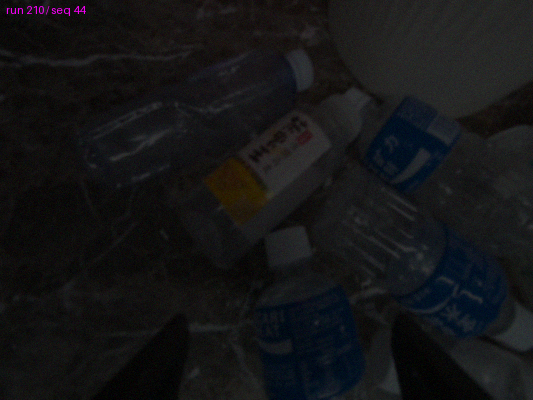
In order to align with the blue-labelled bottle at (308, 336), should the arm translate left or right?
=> right
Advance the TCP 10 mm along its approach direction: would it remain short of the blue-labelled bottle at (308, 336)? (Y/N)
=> Y
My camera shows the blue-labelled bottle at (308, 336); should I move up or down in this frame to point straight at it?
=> down
